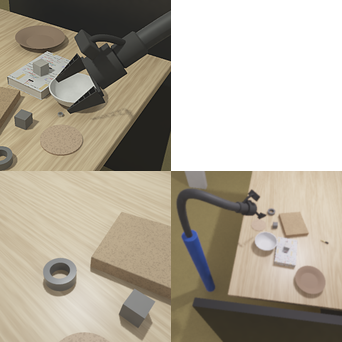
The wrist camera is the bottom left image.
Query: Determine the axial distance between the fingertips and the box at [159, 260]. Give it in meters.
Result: 0.19 m
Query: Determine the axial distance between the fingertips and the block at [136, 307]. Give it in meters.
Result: 0.11 m
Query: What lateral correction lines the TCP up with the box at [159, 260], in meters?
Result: Right by 0.13 m
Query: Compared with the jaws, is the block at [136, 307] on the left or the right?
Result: Right
